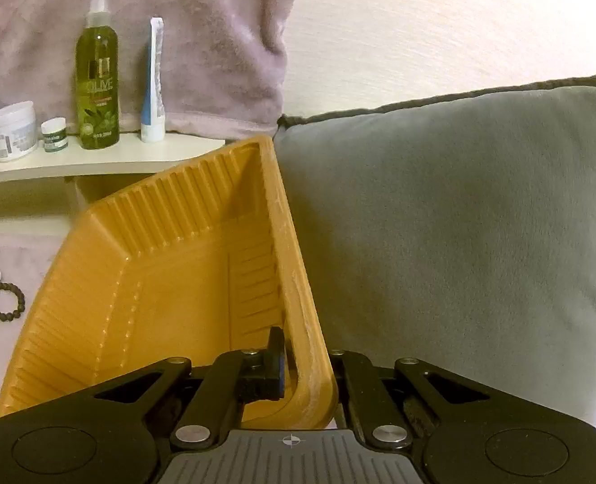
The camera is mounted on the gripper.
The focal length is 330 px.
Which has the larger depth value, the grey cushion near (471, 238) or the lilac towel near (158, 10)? The lilac towel
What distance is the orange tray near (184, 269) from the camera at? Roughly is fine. 0.27 m
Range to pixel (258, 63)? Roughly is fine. 0.33 m
